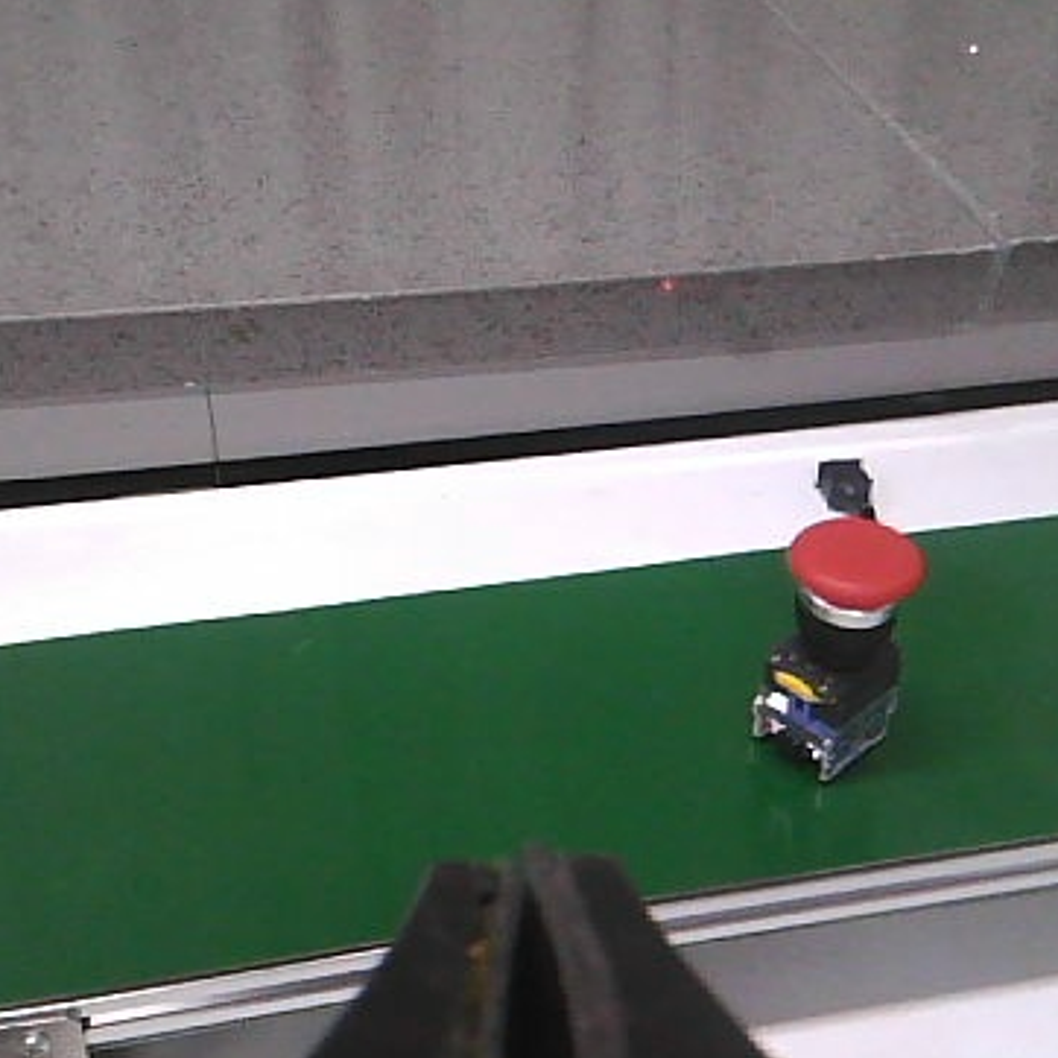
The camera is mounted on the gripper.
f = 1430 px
A gripper closing on the red button at x=857, y=565 needs an opening of about 3.7 cm.
